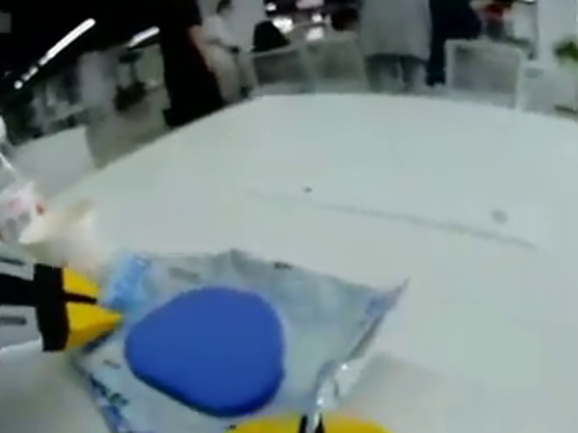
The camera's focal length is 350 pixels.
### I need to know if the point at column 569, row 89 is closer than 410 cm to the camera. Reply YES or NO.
YES

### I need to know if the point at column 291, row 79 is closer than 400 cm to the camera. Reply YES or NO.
YES

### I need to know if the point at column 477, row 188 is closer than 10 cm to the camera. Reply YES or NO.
NO

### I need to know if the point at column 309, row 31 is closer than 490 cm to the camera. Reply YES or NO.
YES

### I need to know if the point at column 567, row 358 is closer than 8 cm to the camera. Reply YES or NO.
NO

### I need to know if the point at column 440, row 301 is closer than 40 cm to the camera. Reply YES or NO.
YES

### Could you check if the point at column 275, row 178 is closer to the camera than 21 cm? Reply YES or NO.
NO

